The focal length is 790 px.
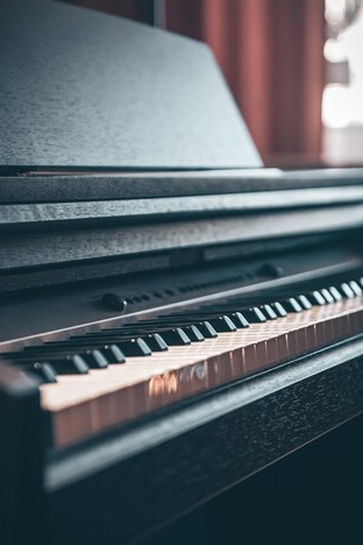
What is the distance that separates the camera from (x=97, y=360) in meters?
0.76

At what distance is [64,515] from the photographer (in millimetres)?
623

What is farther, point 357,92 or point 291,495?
point 357,92

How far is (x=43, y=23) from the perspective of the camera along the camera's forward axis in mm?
1233

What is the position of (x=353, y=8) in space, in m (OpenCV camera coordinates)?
(0.75, -1.15, 3.51)

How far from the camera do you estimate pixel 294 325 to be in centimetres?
103

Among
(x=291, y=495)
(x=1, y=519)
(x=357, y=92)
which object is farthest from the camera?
(x=357, y=92)

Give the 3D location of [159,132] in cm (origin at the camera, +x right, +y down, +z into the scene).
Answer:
(-4, -23, 132)

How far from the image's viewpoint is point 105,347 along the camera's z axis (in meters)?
0.80

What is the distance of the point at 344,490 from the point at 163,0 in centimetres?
255

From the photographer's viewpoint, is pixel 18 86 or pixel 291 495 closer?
pixel 18 86

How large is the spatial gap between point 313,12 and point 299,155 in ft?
1.97

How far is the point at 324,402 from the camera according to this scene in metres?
1.05

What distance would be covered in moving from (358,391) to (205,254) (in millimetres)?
303

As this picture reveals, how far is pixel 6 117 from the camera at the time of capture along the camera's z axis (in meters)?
1.06

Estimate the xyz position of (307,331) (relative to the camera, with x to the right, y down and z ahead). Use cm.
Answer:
(16, 8, 102)

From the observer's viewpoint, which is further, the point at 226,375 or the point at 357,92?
the point at 357,92

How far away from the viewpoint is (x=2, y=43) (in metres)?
1.14

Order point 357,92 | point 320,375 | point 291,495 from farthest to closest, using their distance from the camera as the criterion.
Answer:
point 357,92 > point 291,495 > point 320,375

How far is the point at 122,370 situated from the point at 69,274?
234 mm

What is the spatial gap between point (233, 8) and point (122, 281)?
2711mm

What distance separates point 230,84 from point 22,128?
2570mm

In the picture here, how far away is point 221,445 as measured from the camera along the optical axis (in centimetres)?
82
